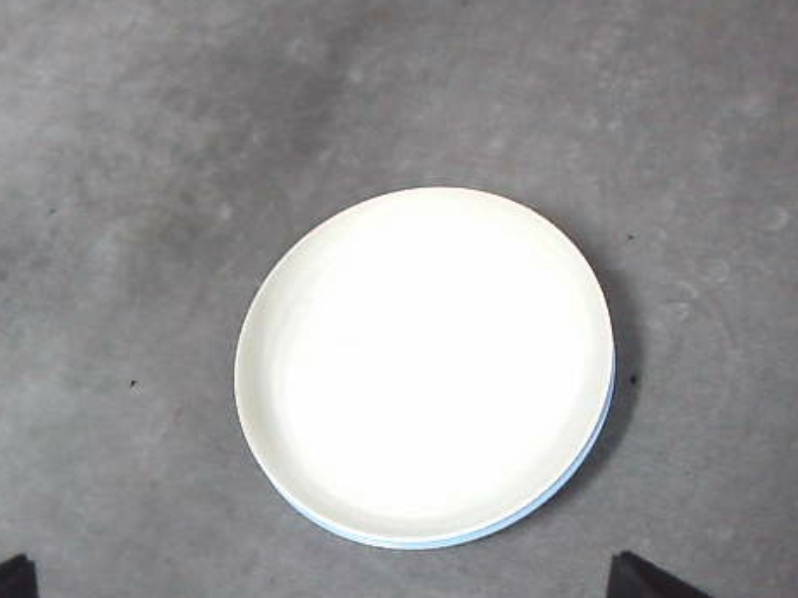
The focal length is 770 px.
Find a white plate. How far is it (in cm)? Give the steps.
Position in the image: (424, 366)
Edges: (235, 368), (614, 368)
Apparent span = 614 - 235 = 379 px
Actual span ~ 20.9 cm
Depth = focal length * actual span / apparent span = 770 * 20.9 / 379 = 42.5 cm
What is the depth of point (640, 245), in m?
0.432
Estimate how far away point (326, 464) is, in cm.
42.7
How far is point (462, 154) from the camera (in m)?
0.495
